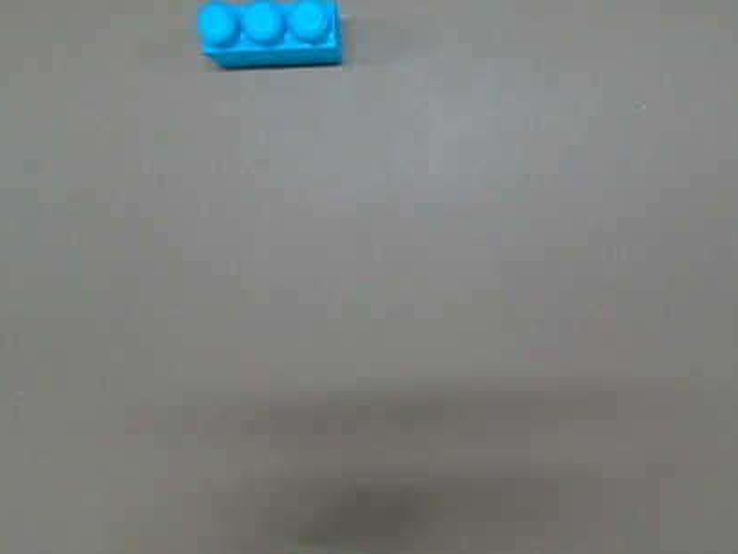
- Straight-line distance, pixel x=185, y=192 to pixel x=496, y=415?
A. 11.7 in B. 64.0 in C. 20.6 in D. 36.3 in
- A
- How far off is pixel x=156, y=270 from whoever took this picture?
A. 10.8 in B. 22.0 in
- B
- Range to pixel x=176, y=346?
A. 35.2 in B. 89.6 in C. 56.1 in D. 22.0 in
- D
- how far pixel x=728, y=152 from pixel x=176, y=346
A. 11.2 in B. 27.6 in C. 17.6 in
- C
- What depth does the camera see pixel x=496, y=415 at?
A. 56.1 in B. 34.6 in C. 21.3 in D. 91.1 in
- C
